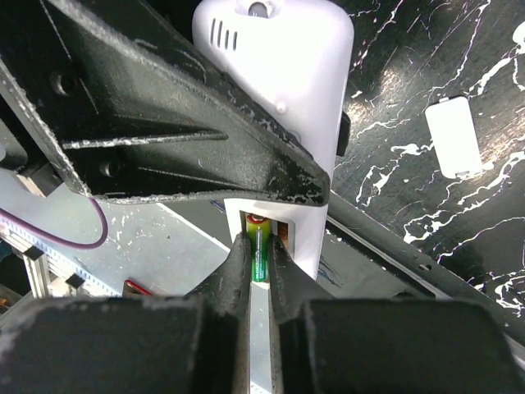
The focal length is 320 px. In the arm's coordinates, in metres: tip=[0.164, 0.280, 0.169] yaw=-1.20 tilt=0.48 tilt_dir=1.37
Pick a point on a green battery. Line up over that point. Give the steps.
Green battery: pixel (257, 226)
Where the gripper would land: (261, 242)
Gap right in the picture ≈ 0.002 m
Gap up in the picture ≈ 0.016 m
Picture right, in the arm's axes = (cos(yaw), sin(yaw)) = (cos(-1.20), sin(-1.20)) = (0.362, -0.932)
Picture up, in the arm's axes = (-sin(yaw), cos(yaw)) = (0.932, 0.362)
Move = gap right · picture right + gap up · picture up = 0.002 · (0.362, -0.932) + 0.016 · (0.932, 0.362) = (0.016, 0.004) m
New position = tip + move = (0.164, 0.280) + (0.016, 0.004) = (0.180, 0.284) m
Length of the move = √(0.016² + 0.004²) = 0.016 m
Lined up to begin with (within 0.02 m)? 0.016 < 0.02, so yes
